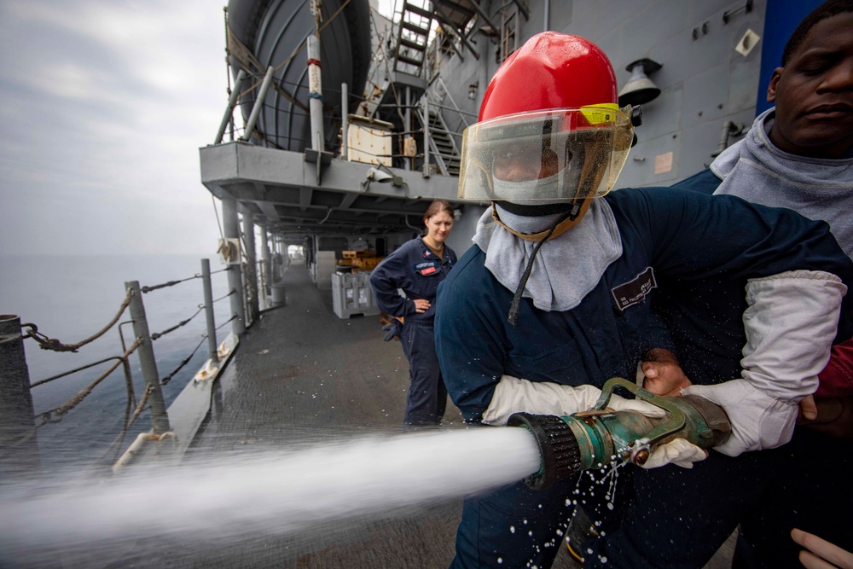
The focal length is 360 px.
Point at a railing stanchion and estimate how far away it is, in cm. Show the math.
Location: (148, 361)
Endpoints: (131, 281), (162, 432)
Apparent size = sqrt((162 - 131)**2 + (432 - 281)**2) = 154 px
True size ~ 87.8 cm
Distance from the camera = focal length * true size / apparent size = 360 * 87.8 / 154 = 205.2 cm
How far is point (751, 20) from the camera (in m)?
2.599
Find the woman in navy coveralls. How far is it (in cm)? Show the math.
Location: (418, 309)
Endpoints: (418, 425), (433, 201)
Apparent size = sqrt((433 - 418)**2 + (425 - 201)**2) = 225 px
True size ~ 150.8 cm
Distance from the camera = focal length * true size / apparent size = 360 * 150.8 / 225 = 241.3 cm
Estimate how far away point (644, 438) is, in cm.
82.6
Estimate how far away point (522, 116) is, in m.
0.871
